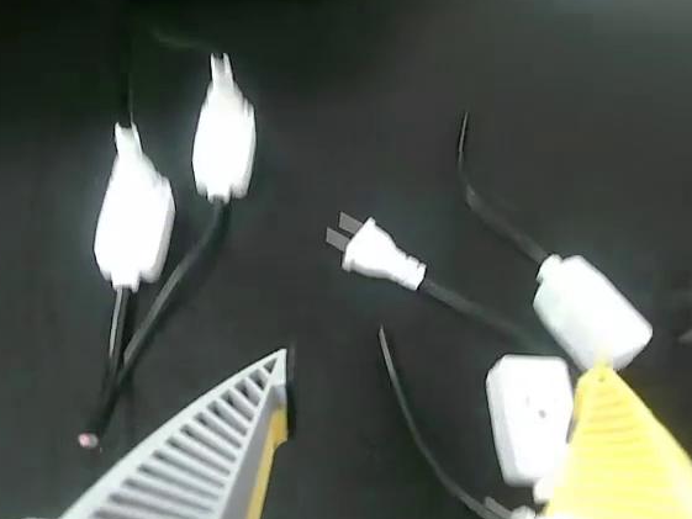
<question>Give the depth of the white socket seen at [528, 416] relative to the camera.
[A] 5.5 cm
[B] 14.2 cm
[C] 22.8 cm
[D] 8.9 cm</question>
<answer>[C] 22.8 cm</answer>
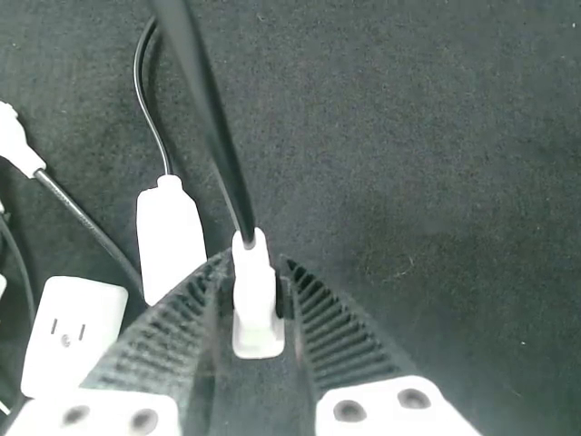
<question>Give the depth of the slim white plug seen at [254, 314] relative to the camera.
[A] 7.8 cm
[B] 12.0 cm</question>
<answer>[B] 12.0 cm</answer>
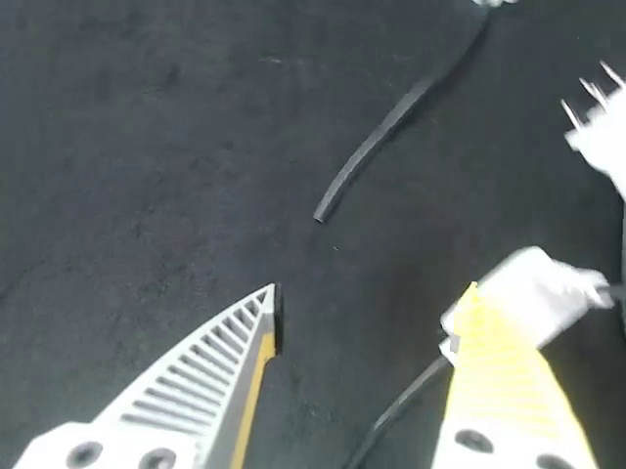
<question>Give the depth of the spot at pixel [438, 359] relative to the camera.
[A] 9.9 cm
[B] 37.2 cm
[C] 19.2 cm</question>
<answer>[C] 19.2 cm</answer>
